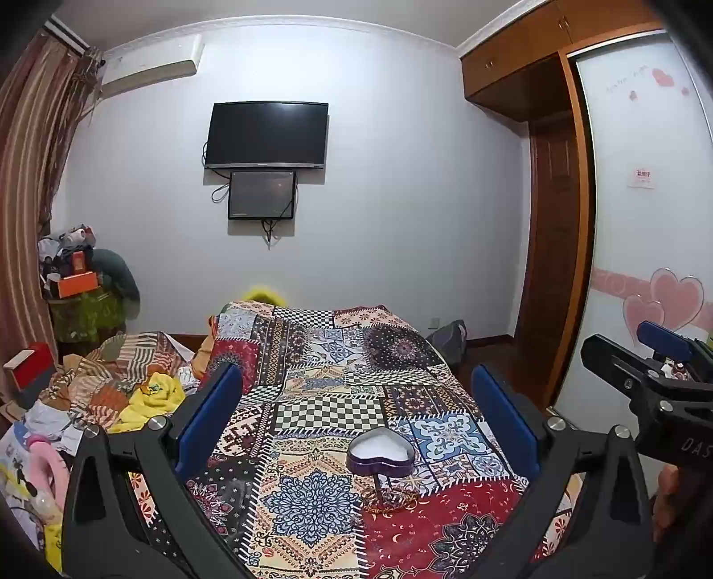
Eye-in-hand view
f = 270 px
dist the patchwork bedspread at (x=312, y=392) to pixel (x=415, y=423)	23.4 cm
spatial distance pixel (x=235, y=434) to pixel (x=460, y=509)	37.6 cm
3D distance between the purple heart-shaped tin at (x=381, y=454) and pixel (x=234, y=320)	69.3 cm
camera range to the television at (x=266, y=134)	138.9 cm
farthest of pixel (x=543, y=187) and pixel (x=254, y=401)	Pixel (x=543, y=187)
